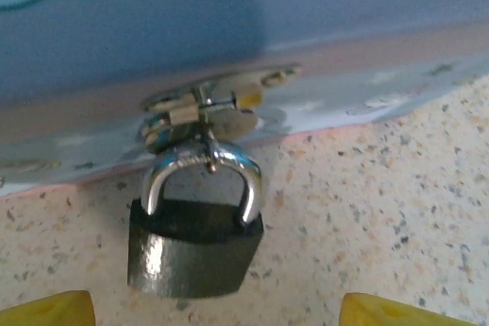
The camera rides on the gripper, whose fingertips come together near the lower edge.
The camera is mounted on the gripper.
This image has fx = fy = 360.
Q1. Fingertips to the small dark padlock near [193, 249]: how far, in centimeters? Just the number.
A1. 2.2

